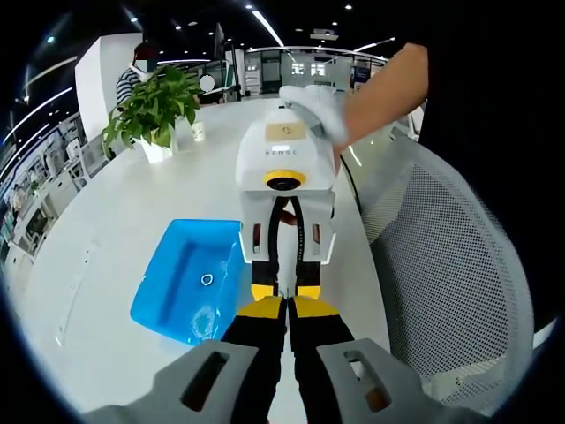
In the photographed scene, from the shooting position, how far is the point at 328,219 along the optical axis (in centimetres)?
16.3

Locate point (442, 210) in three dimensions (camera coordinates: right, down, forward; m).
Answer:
(0.215, -0.002, 0.187)

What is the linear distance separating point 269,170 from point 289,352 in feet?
0.626

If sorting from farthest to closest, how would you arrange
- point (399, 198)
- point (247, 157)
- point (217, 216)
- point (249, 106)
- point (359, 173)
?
point (359, 173) > point (249, 106) > point (217, 216) > point (399, 198) > point (247, 157)

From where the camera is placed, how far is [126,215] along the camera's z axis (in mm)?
338

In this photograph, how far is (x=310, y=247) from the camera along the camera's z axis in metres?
0.159

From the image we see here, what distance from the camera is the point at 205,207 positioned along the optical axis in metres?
0.354

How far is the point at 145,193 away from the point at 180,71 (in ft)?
1.356

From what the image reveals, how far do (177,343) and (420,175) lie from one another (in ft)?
1.383

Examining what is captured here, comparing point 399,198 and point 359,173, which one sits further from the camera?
point 359,173

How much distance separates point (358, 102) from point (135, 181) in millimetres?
651

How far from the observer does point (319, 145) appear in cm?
11.3

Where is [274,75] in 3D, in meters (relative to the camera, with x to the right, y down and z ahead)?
(-0.344, -4.255, 4.642)

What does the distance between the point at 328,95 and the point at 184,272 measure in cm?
28.2

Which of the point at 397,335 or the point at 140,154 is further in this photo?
the point at 140,154

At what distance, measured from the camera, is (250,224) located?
0.546ft

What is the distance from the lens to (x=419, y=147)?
23.0 centimetres

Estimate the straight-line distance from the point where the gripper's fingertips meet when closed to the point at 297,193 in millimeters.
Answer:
86

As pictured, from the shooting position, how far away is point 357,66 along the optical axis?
4.060m

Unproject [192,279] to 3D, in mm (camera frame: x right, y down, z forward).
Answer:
(-133, 97, 232)

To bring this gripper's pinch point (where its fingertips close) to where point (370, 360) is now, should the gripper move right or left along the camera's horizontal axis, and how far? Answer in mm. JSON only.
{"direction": "right", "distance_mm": 25}

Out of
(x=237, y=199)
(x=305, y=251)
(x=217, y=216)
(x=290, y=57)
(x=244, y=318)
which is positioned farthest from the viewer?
(x=290, y=57)

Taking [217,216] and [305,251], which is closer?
[305,251]

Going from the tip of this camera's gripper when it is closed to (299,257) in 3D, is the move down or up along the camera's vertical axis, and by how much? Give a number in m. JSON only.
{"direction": "up", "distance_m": 0.020}

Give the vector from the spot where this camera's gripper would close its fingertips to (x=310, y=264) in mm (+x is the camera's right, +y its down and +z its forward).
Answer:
(18, -13, 41)

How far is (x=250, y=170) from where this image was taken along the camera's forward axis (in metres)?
0.111

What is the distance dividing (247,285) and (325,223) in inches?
5.55
